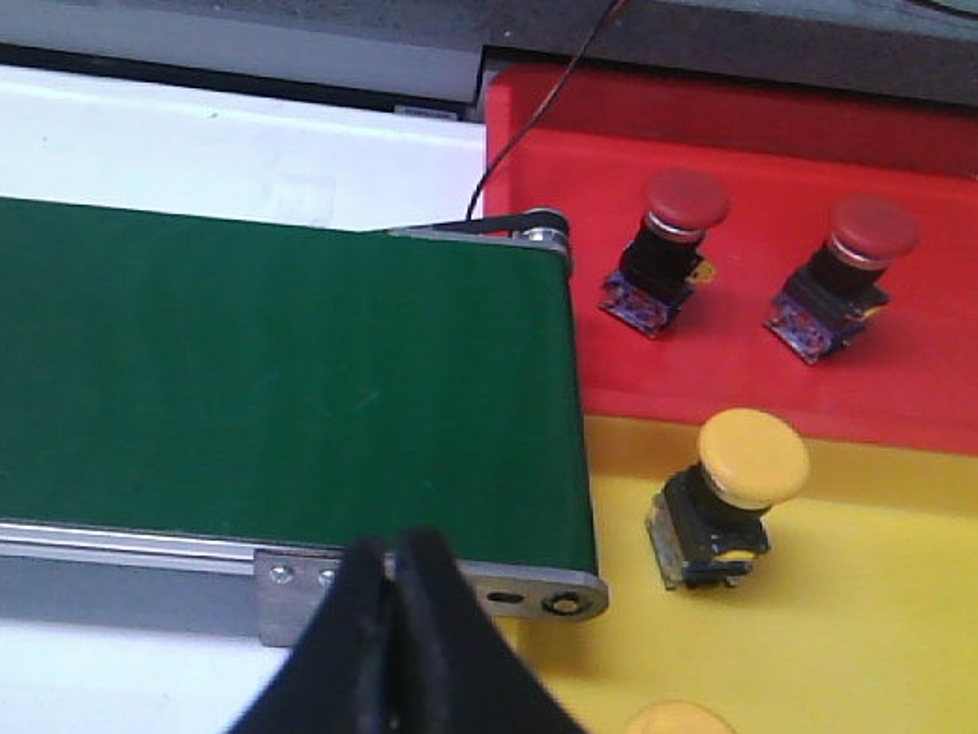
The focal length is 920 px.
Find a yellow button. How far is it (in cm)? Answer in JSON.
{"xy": [753, 455], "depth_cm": 32.0}
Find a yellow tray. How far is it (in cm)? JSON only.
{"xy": [849, 657], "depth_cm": 35.6}
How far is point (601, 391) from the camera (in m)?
0.394
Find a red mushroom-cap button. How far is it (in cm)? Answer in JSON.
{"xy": [686, 198], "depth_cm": 40.8}
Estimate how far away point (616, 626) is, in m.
0.358
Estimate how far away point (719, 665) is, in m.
0.351
